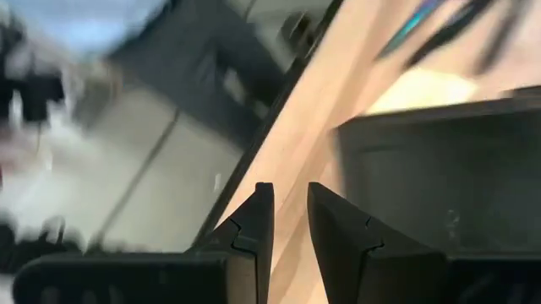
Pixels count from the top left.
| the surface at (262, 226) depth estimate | 0.070m |
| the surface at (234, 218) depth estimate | 0.074m |
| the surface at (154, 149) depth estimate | 1.914m |
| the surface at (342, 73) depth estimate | 0.334m |
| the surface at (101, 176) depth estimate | 2.072m |
